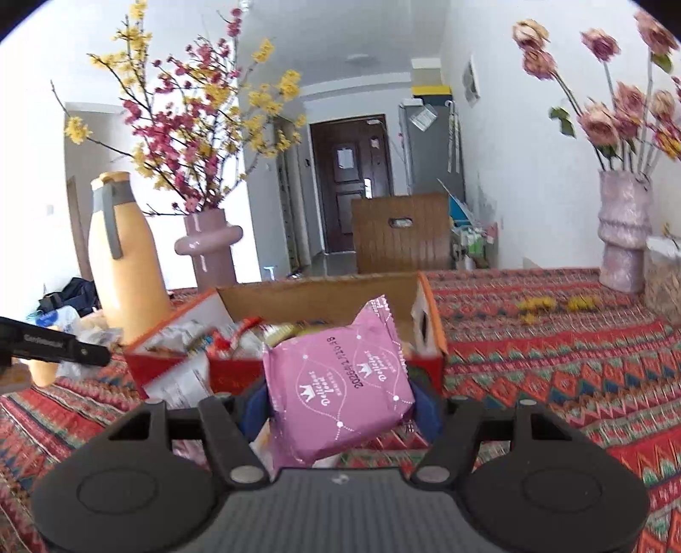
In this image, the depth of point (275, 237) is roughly 331.2 centimetres.
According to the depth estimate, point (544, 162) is 100.2 centimetres from the camera.
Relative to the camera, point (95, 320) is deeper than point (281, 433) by 44.2 centimetres.
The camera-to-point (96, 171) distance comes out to 283.5 centimetres.
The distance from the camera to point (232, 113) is 55.5 centimetres.
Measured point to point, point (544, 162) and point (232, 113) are 116.7 centimetres apart.
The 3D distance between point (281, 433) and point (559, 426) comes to 9.4 centimetres.
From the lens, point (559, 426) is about 6.7 centimetres away.
